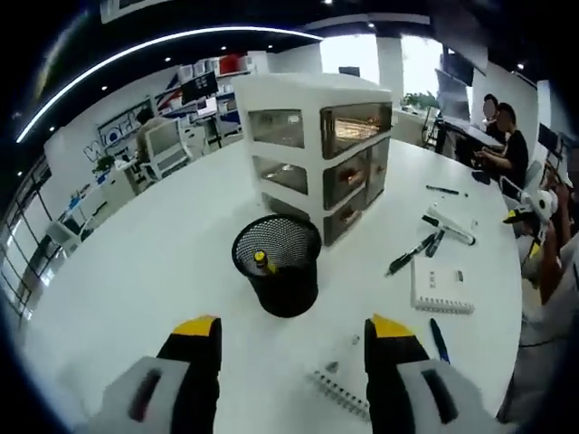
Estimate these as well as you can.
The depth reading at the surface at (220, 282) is 27.0 cm.
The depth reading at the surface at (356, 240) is 30.1 cm.
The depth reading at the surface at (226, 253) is 31.5 cm.
